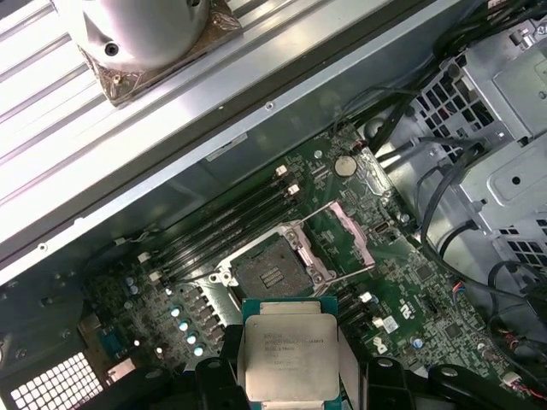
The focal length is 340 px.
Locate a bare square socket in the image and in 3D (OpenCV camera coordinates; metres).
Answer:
(271,272), at (0.000, 0.058, 0.313)

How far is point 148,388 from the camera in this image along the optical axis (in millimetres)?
99

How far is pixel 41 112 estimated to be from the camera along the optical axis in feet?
1.169

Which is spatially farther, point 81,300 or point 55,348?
point 81,300

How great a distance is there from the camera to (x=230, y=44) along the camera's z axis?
0.354 m

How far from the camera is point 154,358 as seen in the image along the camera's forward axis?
31.1 cm

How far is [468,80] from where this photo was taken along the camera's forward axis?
24.9cm

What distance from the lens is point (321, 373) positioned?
15.2cm

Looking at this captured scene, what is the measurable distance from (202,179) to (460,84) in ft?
0.689

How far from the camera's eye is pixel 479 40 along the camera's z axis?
0.807 feet

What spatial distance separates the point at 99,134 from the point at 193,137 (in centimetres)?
23.0

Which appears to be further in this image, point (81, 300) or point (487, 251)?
point (487, 251)

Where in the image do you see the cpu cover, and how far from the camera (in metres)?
[355,231], 0.264 metres

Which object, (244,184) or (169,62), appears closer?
(244,184)

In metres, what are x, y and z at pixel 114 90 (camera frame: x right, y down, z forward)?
(-0.162, -0.122, 0.349)

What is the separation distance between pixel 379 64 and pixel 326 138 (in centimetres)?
10.0

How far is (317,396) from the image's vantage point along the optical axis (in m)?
0.150

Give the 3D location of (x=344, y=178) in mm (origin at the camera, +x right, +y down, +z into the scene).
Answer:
(69, -28, 321)

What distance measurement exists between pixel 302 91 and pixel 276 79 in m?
0.015
